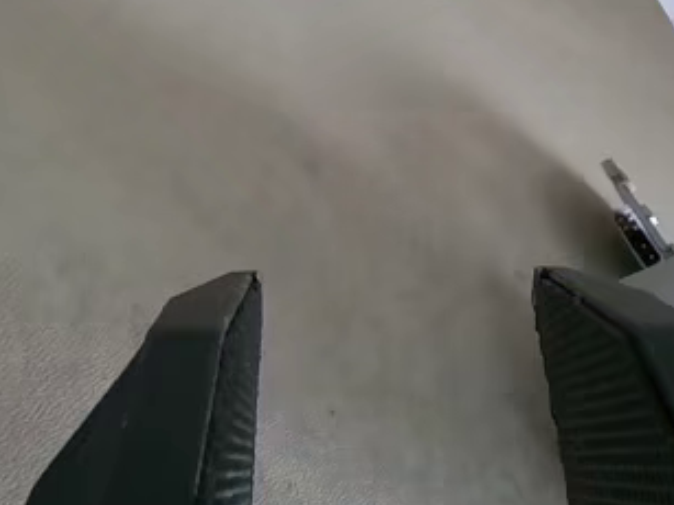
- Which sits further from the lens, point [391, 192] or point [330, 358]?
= point [391, 192]
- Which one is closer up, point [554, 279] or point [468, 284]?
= point [554, 279]
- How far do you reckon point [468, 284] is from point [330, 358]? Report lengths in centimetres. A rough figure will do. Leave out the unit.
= 8
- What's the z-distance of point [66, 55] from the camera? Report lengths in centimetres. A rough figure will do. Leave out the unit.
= 20
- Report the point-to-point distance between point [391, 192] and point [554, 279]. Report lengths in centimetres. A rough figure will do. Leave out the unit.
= 16
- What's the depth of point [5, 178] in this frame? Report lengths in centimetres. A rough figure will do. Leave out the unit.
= 17
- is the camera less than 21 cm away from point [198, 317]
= yes
